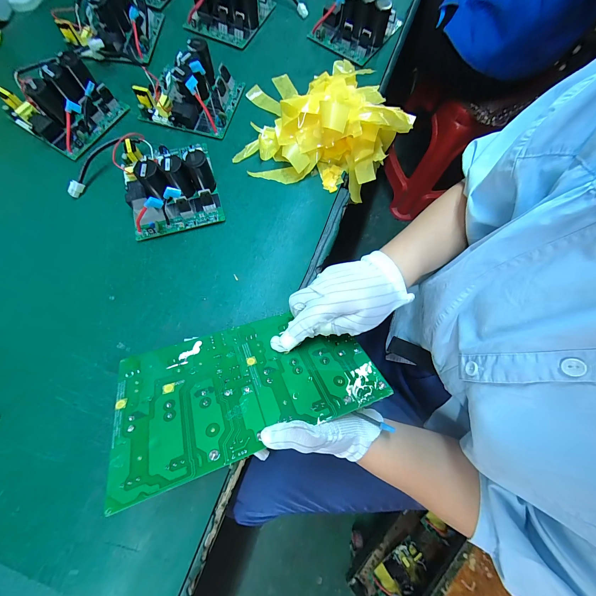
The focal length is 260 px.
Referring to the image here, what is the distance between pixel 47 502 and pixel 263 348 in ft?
0.91

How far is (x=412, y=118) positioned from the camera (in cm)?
32.6

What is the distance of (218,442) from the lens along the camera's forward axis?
219mm

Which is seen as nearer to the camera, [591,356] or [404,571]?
[591,356]

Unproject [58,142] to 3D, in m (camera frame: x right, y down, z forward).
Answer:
(-0.359, -0.233, 0.397)

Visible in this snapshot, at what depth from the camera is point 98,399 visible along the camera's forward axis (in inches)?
12.11

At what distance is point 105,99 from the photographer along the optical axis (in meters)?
0.40

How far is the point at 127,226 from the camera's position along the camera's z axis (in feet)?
1.19

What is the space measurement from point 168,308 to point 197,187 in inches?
6.73

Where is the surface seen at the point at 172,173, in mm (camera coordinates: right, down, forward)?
(-159, -157, 334)

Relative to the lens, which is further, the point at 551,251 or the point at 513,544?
the point at 513,544

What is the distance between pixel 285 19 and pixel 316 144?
13.36 inches

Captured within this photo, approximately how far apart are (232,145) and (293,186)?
0.389 feet

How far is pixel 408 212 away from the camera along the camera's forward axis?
118.3 cm

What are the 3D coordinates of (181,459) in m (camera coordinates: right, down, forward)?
(-0.092, 0.128, 0.209)

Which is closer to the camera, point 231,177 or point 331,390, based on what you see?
point 331,390

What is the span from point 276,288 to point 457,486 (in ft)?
0.94

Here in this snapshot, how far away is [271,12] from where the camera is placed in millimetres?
501

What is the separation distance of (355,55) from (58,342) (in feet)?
2.08

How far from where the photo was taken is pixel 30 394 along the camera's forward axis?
0.30m

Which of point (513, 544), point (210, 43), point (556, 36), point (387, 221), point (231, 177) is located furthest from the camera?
point (387, 221)

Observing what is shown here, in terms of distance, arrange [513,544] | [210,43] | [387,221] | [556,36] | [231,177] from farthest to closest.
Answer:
[387,221] → [556,36] → [210,43] → [231,177] → [513,544]

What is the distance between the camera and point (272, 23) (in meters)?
0.50
